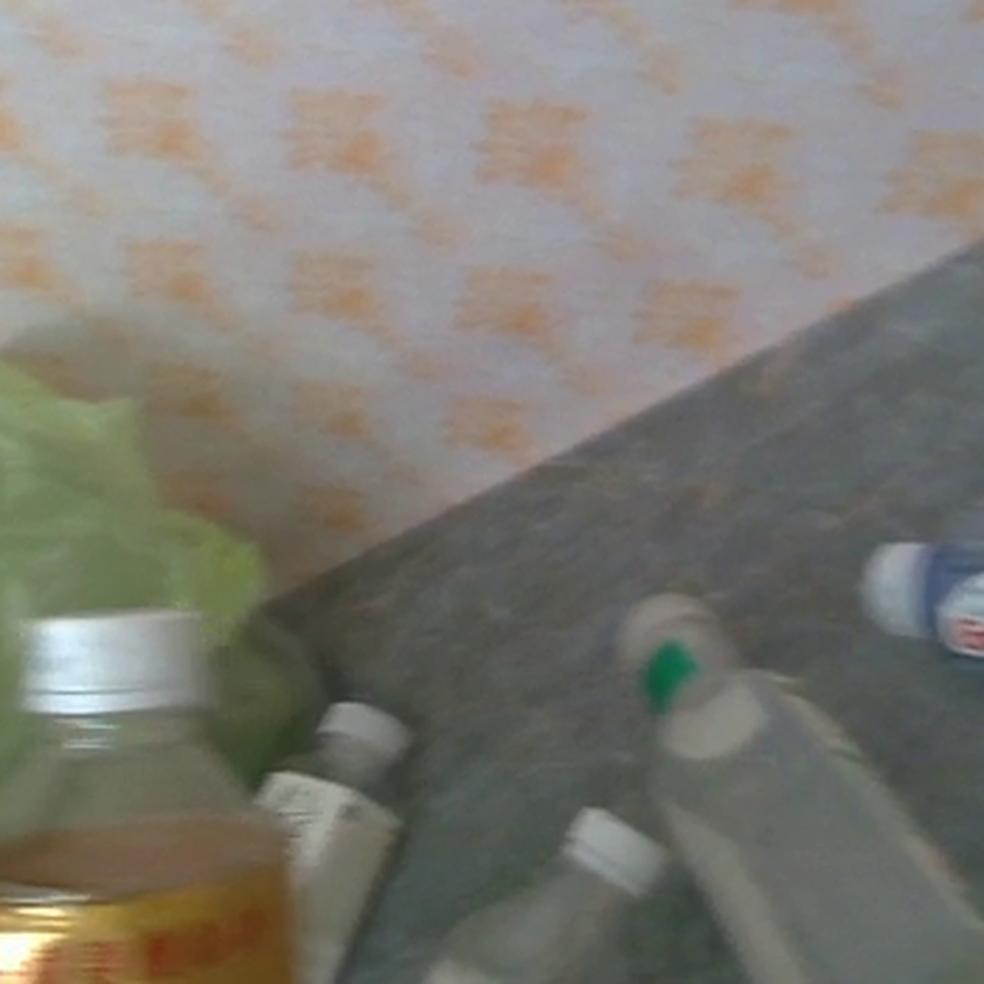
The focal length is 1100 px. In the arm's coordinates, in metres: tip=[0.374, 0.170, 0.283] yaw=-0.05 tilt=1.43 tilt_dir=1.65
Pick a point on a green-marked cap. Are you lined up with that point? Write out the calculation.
Green-marked cap: at (664, 639)
Where the gripper would land if it went straight down: below the picture
Offset right in the picture: about -0.110 m
Offset up in the picture: about 0.237 m
Picture right, in the arm's axes = (cos(yaw), sin(yaw)) = (cos(-0.05), sin(-0.05)) = (0.999, -0.050)
Picture up, in the arm's axes = (-sin(yaw), cos(yaw)) = (0.050, 0.999)
Move = offset right * picture right + offset up * picture up = -0.110 * (0.999, -0.050) + 0.237 * (0.050, 0.999) = (-0.098, 0.242) m
Goal = tip + move = (0.374, 0.170) + (-0.098, 0.242) = (0.276, 0.412) m
Length of the move = sqrt((-0.098)^2 + 0.242^2) = 0.261 m
Lined up (within 0.02 m)? 0.261 >= 0.02, so no
